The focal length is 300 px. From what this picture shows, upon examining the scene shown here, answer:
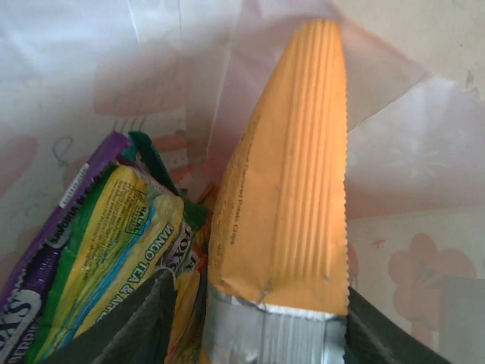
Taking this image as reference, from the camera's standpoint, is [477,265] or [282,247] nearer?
[282,247]

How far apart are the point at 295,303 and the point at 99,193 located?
0.11 m

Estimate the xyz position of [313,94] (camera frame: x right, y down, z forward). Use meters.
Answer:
(0.018, -0.021, 0.071)

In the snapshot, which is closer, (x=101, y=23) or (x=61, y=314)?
(x=101, y=23)

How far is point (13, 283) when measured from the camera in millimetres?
129

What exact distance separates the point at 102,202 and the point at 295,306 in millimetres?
103

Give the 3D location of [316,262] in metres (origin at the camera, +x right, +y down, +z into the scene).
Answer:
(0.017, 0.018, 0.064)

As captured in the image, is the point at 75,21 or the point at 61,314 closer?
the point at 75,21

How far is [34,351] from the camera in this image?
133mm

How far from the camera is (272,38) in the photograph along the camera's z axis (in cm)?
9.5

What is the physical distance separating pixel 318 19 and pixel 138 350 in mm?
96

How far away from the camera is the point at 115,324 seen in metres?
0.06

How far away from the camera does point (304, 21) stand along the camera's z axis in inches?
3.28

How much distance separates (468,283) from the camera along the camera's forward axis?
111 millimetres

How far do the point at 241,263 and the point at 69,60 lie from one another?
9.5cm

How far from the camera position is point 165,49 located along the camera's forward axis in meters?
0.11

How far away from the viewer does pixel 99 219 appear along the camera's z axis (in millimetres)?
132
